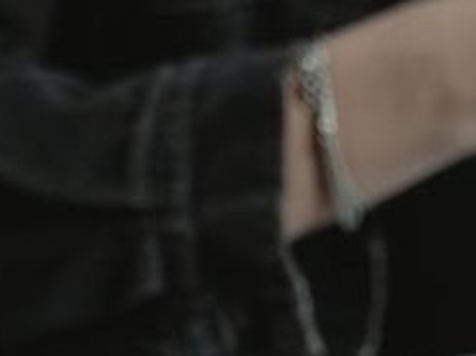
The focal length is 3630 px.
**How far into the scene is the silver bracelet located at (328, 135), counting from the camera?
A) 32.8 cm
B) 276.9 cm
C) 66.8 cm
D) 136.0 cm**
D

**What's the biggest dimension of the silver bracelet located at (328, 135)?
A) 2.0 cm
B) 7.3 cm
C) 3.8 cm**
B

